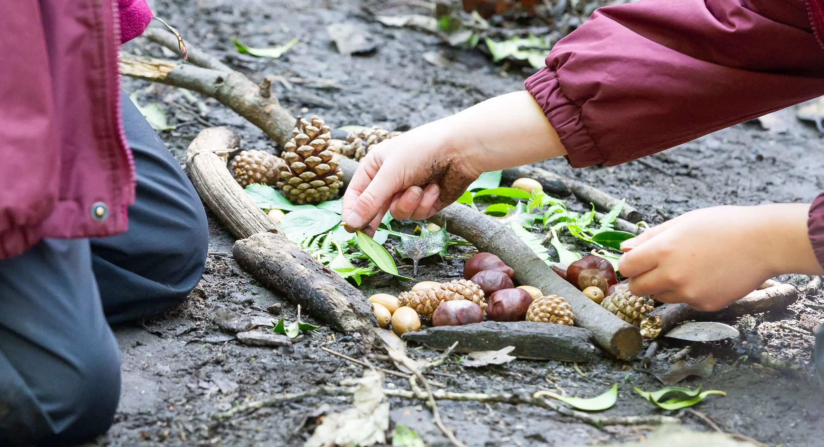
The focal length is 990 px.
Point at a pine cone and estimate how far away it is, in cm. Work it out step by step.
Pixel: (310, 165)
Edge pixels: (309, 202), (313, 116)
Span in the image = √((313 − 309)² + (202 − 116)²) = 86 px
True span ≈ 6.4 cm
Depth = focal length × true span ÷ span in the image = 990 × 6.4 ÷ 86 = 73.7 cm
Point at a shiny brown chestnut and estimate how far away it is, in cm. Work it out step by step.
Pixel: (592, 273)
Edge pixels: (567, 272), (616, 275)
Span in the image = √((616 − 567)² + (275 − 272)²) = 49 px
True span ≈ 3.1 cm
Depth = focal length × true span ÷ span in the image = 990 × 3.1 ÷ 49 = 62.6 cm
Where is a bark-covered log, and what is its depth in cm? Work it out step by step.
Pixel: (540, 277)
Edge pixels: (447, 207), (639, 352)
Span in the image = √((639 − 447)² + (352 − 207)²) = 241 px
True span ≈ 15.1 cm
Depth = focal length × true span ÷ span in the image = 990 × 15.1 ÷ 241 = 62.0 cm
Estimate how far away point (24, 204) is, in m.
0.440
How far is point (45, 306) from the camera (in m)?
0.471
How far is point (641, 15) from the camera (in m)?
0.571
